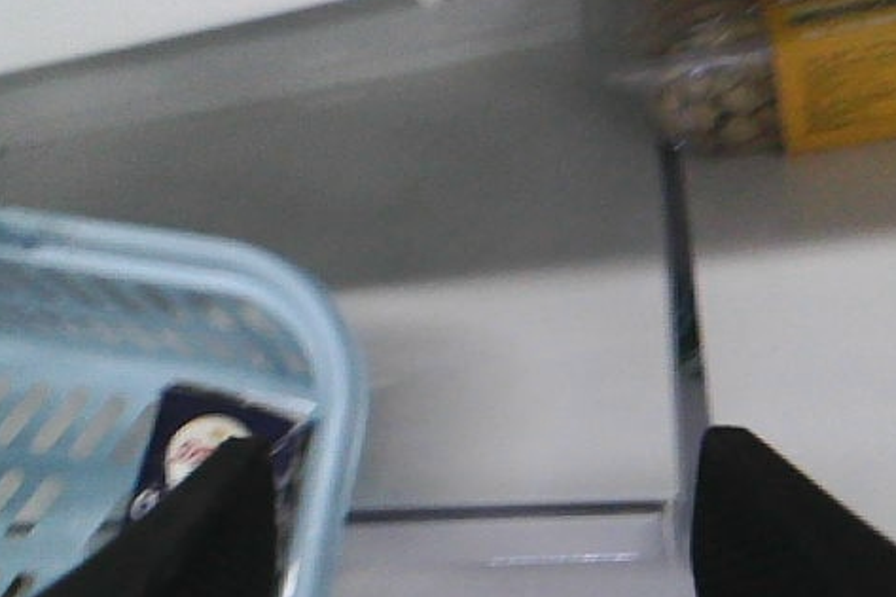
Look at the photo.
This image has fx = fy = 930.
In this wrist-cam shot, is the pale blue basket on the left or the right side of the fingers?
left
